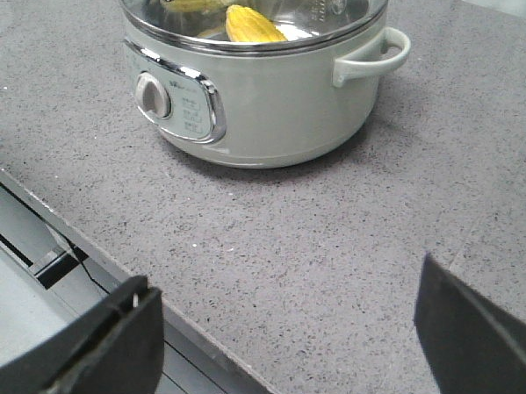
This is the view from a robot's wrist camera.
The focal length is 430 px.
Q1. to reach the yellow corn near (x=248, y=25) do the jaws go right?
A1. no

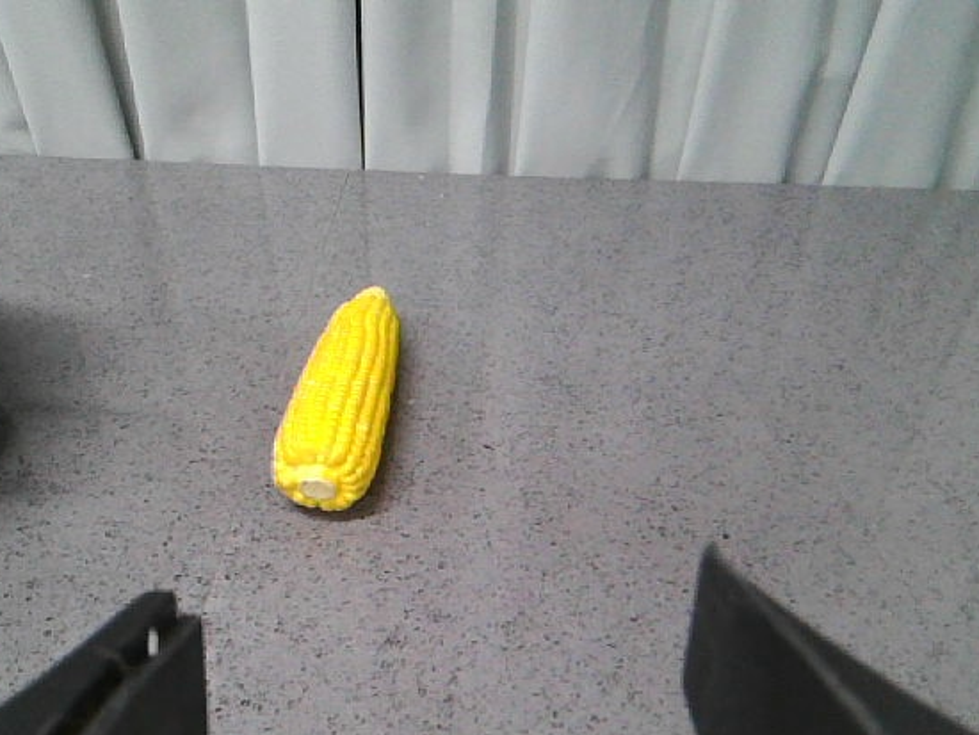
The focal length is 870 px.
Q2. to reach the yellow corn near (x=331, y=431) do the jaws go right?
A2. no

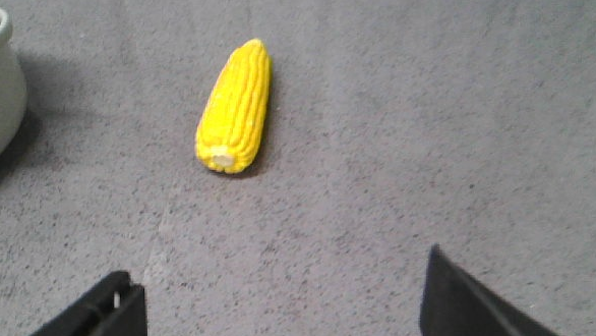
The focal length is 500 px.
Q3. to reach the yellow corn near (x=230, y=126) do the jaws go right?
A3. no

